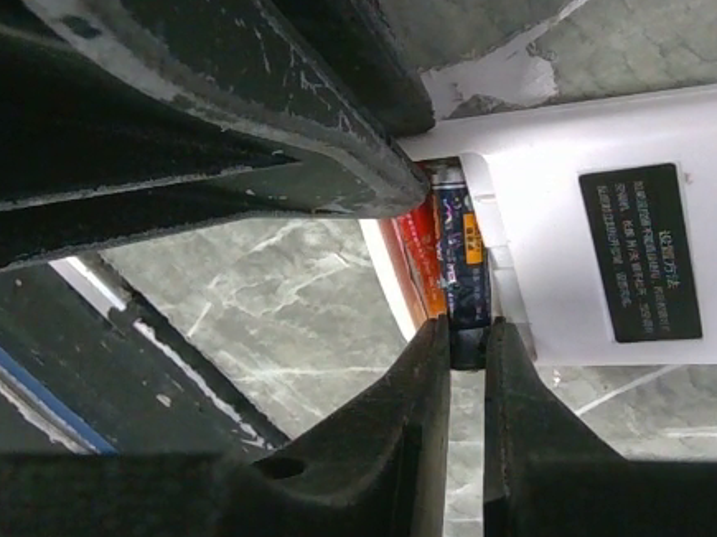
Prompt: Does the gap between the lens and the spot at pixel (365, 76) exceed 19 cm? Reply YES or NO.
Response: NO

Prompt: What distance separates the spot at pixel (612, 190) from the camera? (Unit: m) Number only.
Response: 0.119

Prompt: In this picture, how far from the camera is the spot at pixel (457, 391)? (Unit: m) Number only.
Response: 0.102

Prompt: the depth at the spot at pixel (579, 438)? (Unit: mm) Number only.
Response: 81

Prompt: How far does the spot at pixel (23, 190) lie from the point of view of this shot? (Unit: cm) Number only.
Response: 8.9

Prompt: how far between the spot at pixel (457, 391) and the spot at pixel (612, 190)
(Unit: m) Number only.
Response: 0.047

